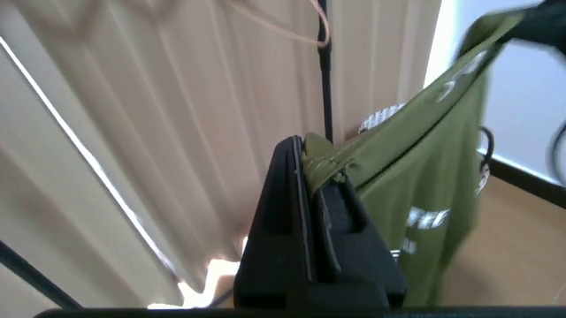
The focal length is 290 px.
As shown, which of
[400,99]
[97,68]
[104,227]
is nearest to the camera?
[97,68]

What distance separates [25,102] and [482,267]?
145.0 cm

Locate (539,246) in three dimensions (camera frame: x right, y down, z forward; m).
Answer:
(1.013, 0.352, 1.108)

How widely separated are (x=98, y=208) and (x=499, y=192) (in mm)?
1620

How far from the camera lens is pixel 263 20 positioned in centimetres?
77.9

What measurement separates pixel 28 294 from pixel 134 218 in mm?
325

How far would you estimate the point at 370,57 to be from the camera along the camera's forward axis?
1066mm

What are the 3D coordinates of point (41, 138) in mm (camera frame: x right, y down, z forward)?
(-497, -39, 599)

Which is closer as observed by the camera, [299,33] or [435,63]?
[299,33]

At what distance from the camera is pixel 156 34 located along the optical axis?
2.163 feet

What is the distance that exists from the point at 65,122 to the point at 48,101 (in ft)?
0.17

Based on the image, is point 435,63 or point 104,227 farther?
point 435,63

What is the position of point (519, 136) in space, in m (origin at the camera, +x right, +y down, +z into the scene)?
(1.048, -0.089, 1.241)

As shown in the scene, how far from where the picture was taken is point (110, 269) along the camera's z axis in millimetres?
877

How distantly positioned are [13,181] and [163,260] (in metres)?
0.47

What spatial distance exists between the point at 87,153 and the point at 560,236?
1.66m

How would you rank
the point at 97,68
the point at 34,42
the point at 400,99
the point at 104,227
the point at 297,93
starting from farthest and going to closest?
the point at 400,99 > the point at 297,93 > the point at 104,227 > the point at 97,68 > the point at 34,42

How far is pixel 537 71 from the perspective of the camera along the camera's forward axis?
1.09m

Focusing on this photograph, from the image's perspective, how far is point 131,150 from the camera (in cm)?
74.2

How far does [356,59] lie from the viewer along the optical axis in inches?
40.49

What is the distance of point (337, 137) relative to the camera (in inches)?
46.46

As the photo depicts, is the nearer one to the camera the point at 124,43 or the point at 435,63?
the point at 124,43

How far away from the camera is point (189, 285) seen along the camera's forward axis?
3.449ft
